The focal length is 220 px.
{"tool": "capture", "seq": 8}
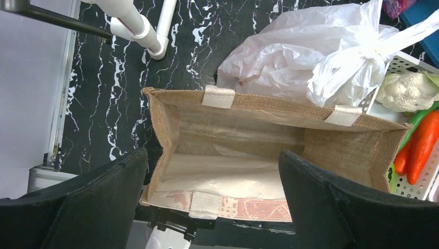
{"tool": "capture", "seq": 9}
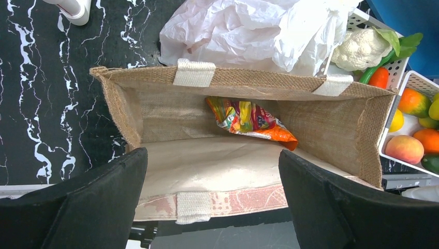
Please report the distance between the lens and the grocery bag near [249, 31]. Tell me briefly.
Roughly 28.7cm.
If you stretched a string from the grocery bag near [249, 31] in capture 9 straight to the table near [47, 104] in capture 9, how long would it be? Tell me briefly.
roughly 36.0cm
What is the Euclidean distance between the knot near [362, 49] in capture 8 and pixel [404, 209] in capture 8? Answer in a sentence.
I'd say 29.1cm.
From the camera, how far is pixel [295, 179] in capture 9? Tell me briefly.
Depth: 11.8cm.
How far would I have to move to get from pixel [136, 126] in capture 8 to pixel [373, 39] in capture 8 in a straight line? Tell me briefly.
About 44.9cm apart.
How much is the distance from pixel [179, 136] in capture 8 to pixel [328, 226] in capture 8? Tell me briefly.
Looks like 44.2cm.
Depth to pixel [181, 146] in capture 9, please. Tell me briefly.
Estimated at 40.1cm.
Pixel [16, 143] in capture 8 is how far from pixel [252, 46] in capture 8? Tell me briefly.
roughly 48.0cm
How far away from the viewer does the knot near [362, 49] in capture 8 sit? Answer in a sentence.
The knot near [362, 49] in capture 8 sits about 27.8cm away.
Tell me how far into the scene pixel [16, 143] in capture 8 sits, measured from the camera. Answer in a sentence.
It's roughly 42.2cm from the lens.
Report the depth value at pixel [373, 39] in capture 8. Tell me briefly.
Close to 28.0cm.
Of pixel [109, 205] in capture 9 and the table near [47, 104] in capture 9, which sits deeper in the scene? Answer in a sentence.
The table near [47, 104] in capture 9 lies farther out.
